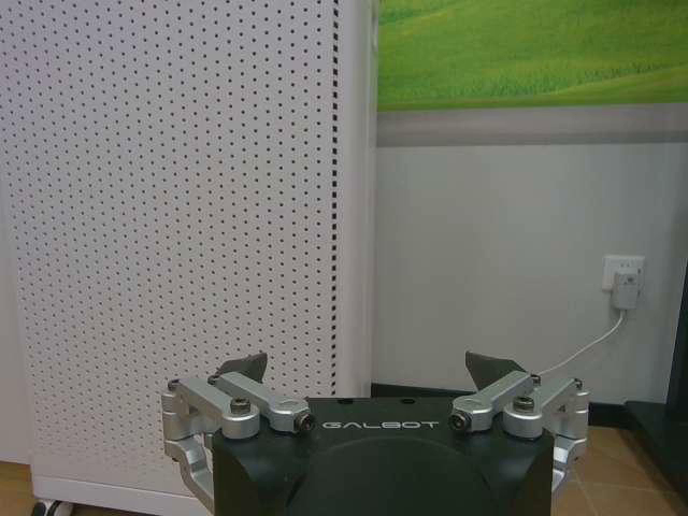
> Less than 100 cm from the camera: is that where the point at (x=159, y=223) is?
yes
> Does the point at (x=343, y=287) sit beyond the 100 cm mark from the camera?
no
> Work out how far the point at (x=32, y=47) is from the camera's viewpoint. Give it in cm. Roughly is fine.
The camera is 59 cm from the point at (x=32, y=47).
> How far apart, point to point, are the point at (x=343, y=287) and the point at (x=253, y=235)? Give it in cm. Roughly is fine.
It's about 14 cm.
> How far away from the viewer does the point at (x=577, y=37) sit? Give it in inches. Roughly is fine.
Its depth is about 37 in.
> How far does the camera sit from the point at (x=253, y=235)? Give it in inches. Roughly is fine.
Around 23 in.
